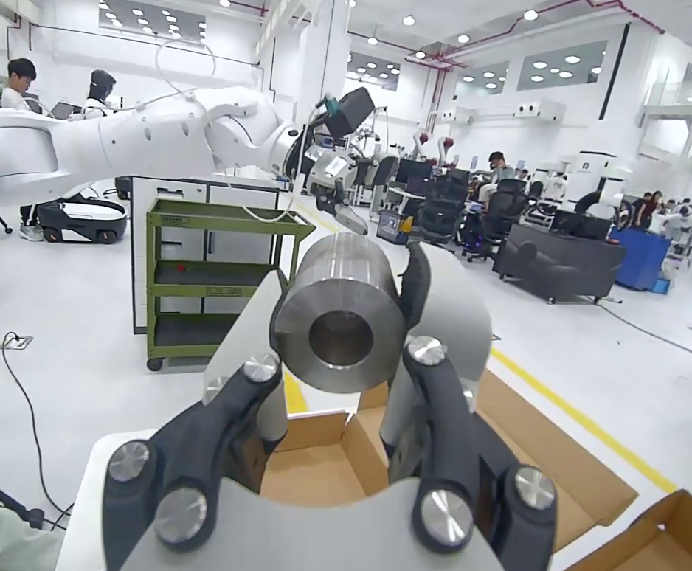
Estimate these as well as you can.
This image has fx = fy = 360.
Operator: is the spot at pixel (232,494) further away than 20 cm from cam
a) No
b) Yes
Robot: a
